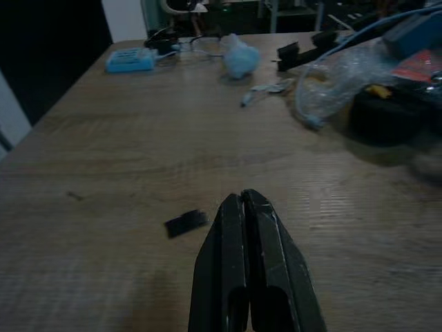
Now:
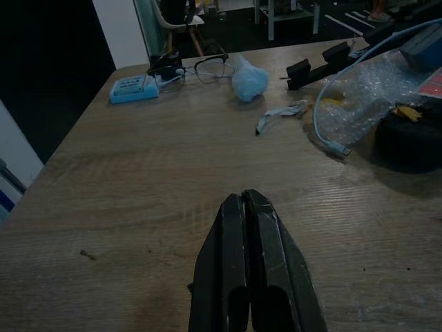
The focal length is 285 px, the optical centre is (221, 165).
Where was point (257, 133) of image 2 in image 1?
[243, 105]
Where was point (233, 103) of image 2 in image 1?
[224, 79]
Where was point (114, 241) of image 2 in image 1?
[100, 186]
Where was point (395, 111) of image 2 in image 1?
[368, 89]
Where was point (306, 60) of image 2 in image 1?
[296, 43]
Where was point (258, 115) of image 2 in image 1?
[246, 90]
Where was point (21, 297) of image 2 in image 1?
[12, 225]
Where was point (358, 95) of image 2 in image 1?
[338, 74]
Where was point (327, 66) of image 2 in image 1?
[314, 50]
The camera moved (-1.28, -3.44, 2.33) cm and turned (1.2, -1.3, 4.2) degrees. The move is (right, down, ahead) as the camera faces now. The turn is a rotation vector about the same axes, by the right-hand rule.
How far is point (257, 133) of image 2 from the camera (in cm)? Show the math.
Match in image 1: (243, 105)
Lens distortion: small
Corrected for the turn = (243, 105) rotated by (-1.2, 1.3, -4.2) degrees = (245, 109)
Disparity in y = 109 - 133 = -24 px
Pixels from centre = 109 - 165 = -56 px
Depth = (focal length · move down - pixels from centre · move ahead) / disparity = (285 · (-3.44) - (-56) · 2.33) / (-24) = (-980.4 - (-130.48)) / (-24) = -849.92 / (-24) = 35.4 cm
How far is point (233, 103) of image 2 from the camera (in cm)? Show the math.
Match in image 1: (224, 79)
Lens distortion: small
Corrected for the turn = (224, 79) rotated by (-1.2, 1.3, -4.2) degrees = (224, 85)
Disparity in y = 85 - 103 = -18 px
Pixels from centre = 85 - 165 = -80 px
Depth = (focal length · move down - pixels from centre · move ahead) / disparity = (285 · (-3.44) - (-80) · 2.33) / (-18) = (-980.4 - (-186.4)) / (-18) = -794 / (-18) = 44.1 cm
